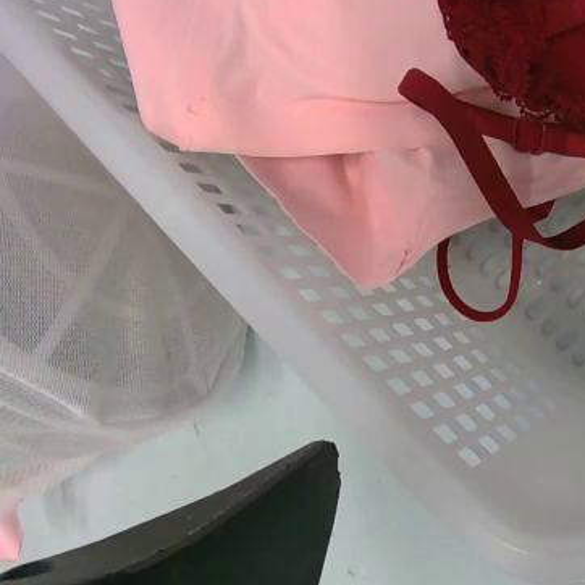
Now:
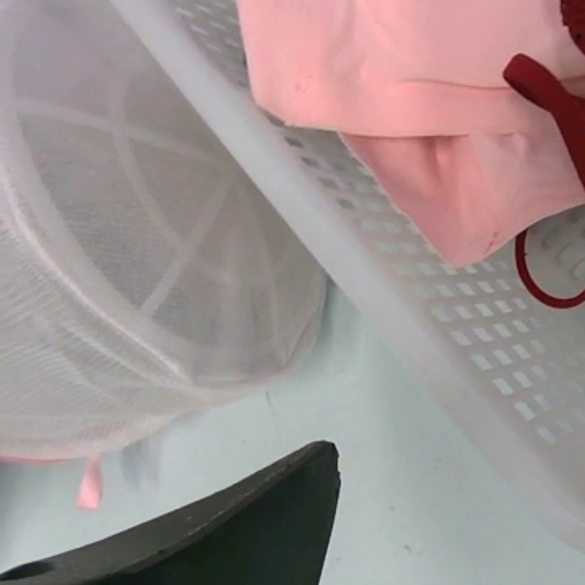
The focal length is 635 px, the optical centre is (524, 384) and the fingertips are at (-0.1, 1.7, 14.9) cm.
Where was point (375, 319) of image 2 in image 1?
[284, 348]
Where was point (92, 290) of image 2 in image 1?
out of view
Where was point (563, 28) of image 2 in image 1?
[450, 42]
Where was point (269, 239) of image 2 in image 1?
[176, 269]
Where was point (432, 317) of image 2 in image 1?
[343, 343]
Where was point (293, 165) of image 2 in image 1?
[188, 192]
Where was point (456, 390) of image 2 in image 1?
[371, 419]
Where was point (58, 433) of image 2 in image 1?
out of view
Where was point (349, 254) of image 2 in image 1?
[252, 283]
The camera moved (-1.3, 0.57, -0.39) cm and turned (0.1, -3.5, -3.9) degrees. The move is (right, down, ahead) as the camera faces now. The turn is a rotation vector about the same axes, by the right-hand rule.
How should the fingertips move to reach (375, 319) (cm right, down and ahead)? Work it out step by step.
Match in image 1: (284, 348)
Lens distortion: small
Without the rotation = (284, 348) rotated by (-0.1, 3.5, 3.9) degrees = (330, 335)
Disparity in x = 330 − 375 = -45 px
Pixels from centre = 330 − 524 = -194 px
Depth = (focal length × move right − pixels from centre × move ahead) ÷ disparity = (635 × (-1.3) − (-194) × (-0.39)) ÷ (-45) = (-825.5 − 75.66) ÷ (-45) = -901.16 ÷ (-45) = 20.0 cm
Right of the camera = (x − centre x) × depth ÷ focal length = (375 − 524) × 20.0 ÷ 635 = -4.7 cm
Down from the camera = (y − centre y) × depth ÷ focal length = (319 − 384) × 20.0 ÷ 635 = -2.0 cm
From the fingertips = (right, down, depth) − fingertips = (-4.7, -2.0, 20.0) − (-0.1, 1.7, 14.9) = (-4.6, -3.7, 5.1) cm
Between the fingers? no
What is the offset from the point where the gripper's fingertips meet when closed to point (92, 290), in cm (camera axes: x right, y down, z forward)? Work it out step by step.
Match in image 1: out of view, so can't triangulate
Depth by eye ≈ 19.9 cm
Right of the camera ≈ -13.7 cm
Down from the camera ≈ -3.0 cm
From the fingertips = (right, down, depth) − fingertips = (-13.7, -3.0, 19.9) − (-0.1, 1.7, 14.9) = (-13.6, -4.7, 5.0) cm
Between the fingers? no
